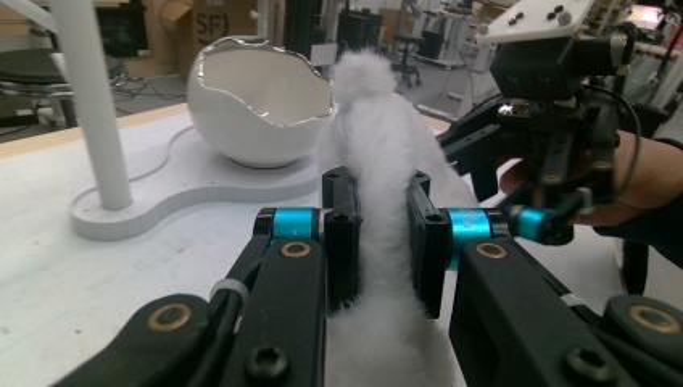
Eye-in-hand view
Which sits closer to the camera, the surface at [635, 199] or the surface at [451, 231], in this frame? The surface at [451, 231] is closer.
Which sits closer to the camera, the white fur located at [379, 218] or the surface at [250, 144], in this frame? The white fur located at [379, 218] is closer.
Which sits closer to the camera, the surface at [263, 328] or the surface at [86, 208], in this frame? The surface at [263, 328] is closer.
